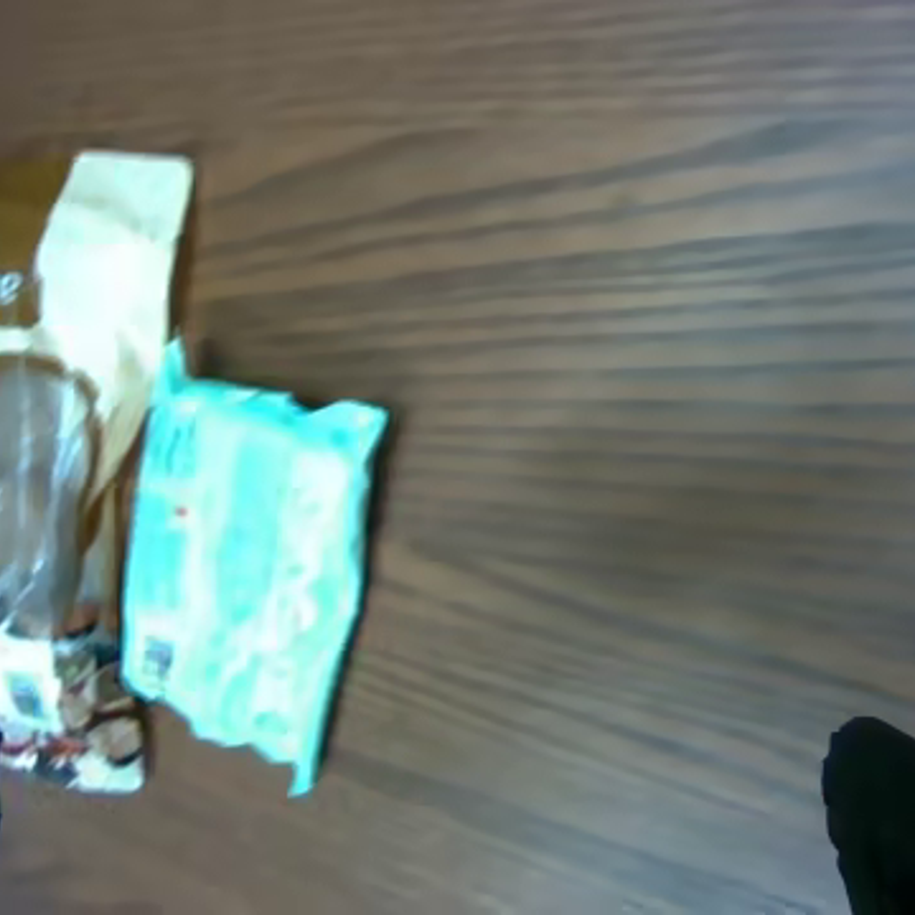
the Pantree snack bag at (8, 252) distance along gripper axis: 19.8 cm
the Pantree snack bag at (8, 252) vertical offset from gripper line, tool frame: Up 2.0 cm
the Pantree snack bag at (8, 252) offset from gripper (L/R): Left 14.0 cm
